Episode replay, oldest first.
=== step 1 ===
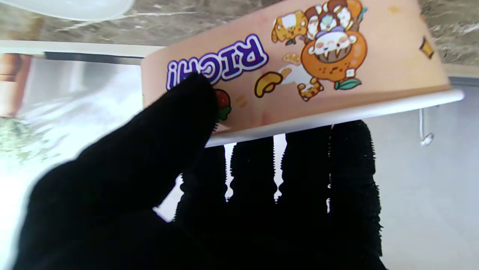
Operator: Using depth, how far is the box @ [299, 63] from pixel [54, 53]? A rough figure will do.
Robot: about 649 millimeters
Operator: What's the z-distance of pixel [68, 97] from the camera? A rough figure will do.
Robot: about 510 millimeters
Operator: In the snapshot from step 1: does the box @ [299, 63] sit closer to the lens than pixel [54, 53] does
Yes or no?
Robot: yes
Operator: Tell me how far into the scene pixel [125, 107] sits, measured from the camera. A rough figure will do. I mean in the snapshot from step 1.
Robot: about 490 millimeters
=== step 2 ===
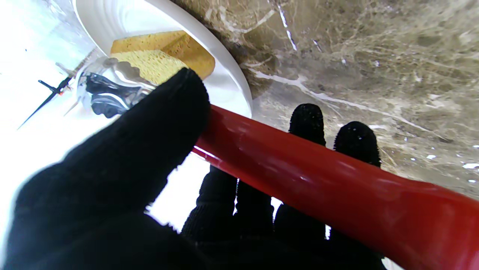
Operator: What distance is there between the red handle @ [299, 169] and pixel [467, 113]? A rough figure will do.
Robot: about 186 millimeters
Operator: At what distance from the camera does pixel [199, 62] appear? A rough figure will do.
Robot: about 244 millimeters
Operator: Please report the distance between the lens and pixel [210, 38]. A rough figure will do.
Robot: about 200 millimeters
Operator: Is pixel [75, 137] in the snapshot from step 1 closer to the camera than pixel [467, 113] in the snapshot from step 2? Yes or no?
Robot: no
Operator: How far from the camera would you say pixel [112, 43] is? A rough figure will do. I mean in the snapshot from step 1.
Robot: about 399 millimeters
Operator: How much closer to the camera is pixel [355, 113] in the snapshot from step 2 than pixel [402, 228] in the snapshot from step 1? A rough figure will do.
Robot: 142 millimeters
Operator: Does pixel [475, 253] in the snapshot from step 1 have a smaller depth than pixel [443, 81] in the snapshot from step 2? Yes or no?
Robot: no
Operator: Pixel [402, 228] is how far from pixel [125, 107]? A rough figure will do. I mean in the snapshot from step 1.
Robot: about 635 millimeters
